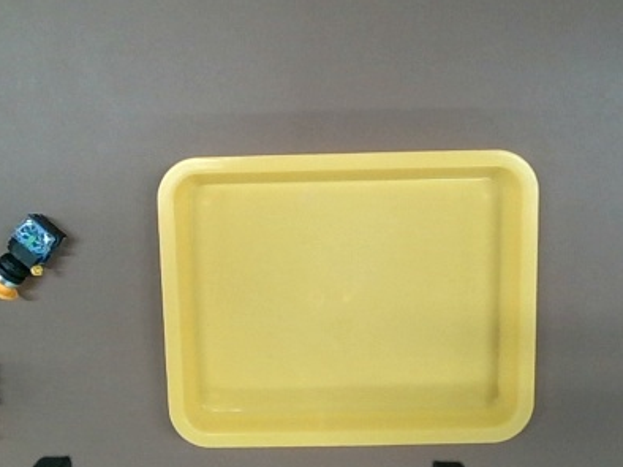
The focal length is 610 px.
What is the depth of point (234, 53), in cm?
55.1
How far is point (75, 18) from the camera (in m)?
0.55
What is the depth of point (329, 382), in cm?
58.5
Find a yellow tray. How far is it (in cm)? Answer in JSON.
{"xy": [350, 293], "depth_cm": 57.5}
